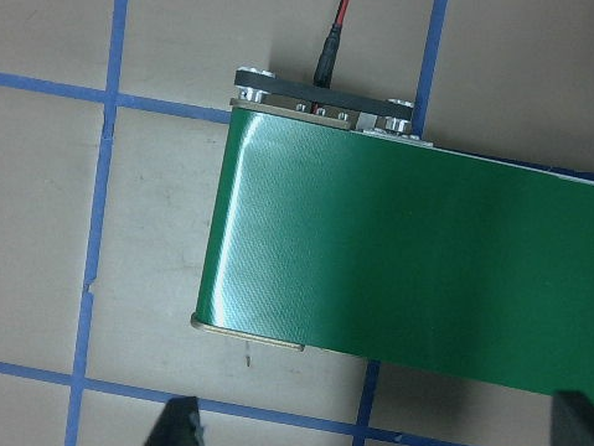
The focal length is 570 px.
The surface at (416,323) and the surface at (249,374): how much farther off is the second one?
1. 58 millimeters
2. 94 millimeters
2
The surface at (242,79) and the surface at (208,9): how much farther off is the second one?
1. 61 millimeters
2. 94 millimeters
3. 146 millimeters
1
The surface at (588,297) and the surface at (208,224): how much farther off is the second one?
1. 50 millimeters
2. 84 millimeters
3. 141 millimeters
2
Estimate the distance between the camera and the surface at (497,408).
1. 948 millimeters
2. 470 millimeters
2
